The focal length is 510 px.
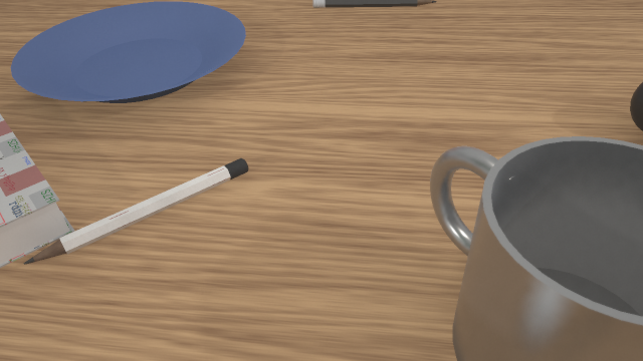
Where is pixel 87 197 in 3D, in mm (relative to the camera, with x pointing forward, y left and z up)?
(305, 140, -10)

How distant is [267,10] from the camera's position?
522mm

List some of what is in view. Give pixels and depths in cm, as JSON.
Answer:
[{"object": "pencil", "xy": [142, 211], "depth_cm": 28.3}, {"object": "mug", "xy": [563, 235], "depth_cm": 23.1}, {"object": "plate", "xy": [129, 52], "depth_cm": 44.8}]

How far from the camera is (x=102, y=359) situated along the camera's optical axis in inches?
8.72

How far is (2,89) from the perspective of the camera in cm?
41.2

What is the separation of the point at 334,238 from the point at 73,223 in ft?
0.486

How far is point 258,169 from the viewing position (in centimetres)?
32.0

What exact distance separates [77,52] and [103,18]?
0.049 m

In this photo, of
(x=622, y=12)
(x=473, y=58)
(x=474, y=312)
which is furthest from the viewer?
(x=622, y=12)

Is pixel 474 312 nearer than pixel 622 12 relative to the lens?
Yes

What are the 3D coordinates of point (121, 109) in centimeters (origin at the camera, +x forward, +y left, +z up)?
(38.1, 15.0, 5.3)

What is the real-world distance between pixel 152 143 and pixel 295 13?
9.37 inches

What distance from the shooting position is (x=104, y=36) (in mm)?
463

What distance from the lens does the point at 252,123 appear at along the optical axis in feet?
1.183

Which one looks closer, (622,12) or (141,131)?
(141,131)

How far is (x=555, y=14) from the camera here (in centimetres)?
48.9

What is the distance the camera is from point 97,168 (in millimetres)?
326

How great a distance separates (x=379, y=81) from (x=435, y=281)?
19.9 cm
